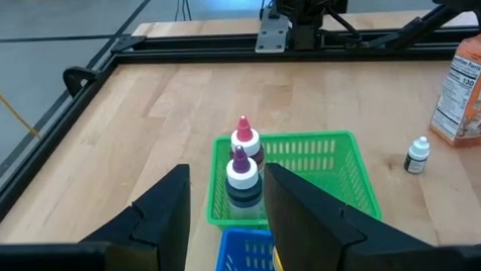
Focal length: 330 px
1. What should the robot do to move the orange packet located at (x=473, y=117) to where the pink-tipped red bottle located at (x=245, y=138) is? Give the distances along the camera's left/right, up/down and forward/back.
25.9 cm to the left; 1.8 cm down; 5.5 cm back
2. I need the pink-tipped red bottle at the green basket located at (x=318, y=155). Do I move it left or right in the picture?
right
